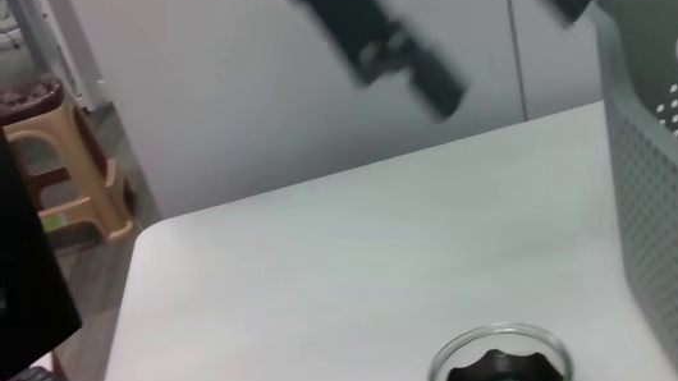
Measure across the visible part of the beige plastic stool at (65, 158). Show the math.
True size ≈ 48.5 cm
Edges: (33, 82), (92, 222)
Apparent size = √((92 − 33)² + (222 − 82)²) = 152 px
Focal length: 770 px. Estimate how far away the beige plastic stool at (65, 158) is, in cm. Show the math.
Distance = focal length × true size / apparent size = 770 × 48.5 / 152 = 245.7 cm
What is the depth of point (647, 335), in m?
0.46
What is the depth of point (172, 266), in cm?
65.4
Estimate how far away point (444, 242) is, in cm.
59.7
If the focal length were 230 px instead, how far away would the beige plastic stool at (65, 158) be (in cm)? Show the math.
Distance = focal length × true size / apparent size = 230 × 48.5 / 152 = 73.4 cm
